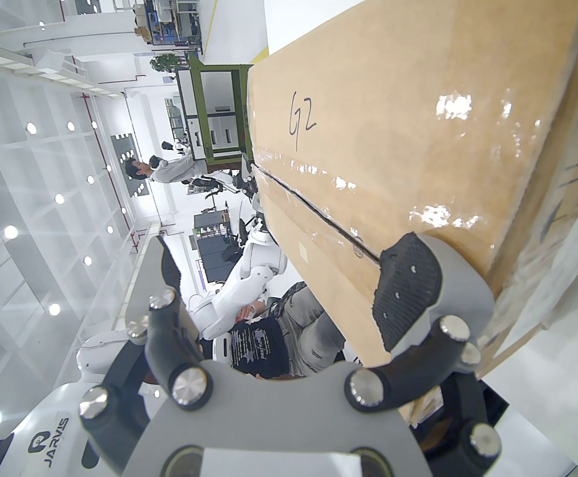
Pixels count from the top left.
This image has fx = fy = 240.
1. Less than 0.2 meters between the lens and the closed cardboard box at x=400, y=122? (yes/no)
Yes.
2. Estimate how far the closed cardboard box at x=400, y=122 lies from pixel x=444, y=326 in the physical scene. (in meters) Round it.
approx 0.08 meters
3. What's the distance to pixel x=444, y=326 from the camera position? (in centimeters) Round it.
Its depth is about 7 centimeters.
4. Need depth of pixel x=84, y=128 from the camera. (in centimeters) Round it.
Approximately 558 centimeters.
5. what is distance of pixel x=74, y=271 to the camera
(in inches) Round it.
I'd say 188 inches.
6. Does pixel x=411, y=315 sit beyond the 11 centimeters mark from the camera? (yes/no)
No.
